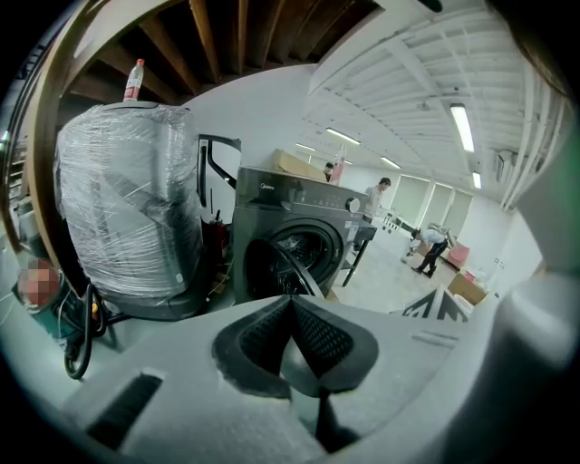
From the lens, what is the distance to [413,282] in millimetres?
1912

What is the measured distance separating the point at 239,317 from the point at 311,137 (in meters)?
5.686

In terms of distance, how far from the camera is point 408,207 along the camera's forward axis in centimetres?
458.3

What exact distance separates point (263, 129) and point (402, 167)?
597.6cm

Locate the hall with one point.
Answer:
[375, 199]

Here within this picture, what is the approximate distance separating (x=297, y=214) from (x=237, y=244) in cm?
26.3

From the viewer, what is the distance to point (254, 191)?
0.456 metres

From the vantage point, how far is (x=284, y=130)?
1578 millimetres

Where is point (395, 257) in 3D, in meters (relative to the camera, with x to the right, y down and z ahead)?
(2.466, 0.700, 2.716)

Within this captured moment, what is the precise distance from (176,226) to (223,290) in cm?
62.3

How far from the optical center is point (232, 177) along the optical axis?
1.190 m

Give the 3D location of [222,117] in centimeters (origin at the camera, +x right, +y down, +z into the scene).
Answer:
(-79.0, -129.2, 123.9)

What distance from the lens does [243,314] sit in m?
0.079

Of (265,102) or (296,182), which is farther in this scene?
(265,102)

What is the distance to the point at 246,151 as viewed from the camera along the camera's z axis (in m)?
1.536

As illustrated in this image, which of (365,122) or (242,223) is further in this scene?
(365,122)

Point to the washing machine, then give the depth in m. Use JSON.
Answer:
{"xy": [291, 227], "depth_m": 0.547}

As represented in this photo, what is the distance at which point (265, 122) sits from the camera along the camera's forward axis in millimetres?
1443

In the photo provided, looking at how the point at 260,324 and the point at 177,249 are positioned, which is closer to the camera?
the point at 260,324
